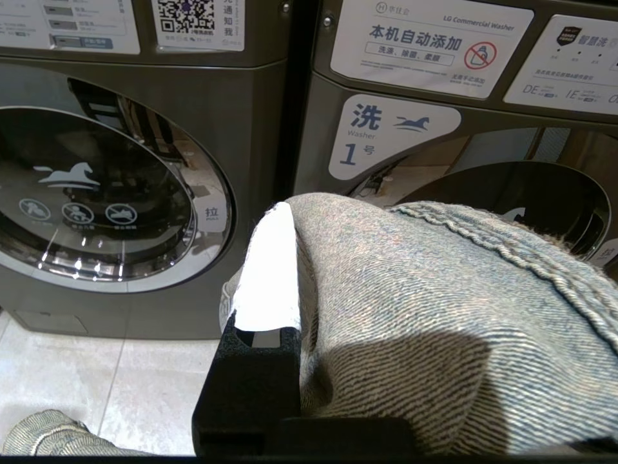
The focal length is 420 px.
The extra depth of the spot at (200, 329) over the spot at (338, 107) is 22.5 inches.
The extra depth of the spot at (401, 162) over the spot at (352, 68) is 4.5 inches.
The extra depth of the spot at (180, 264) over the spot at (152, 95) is 12.3 inches.
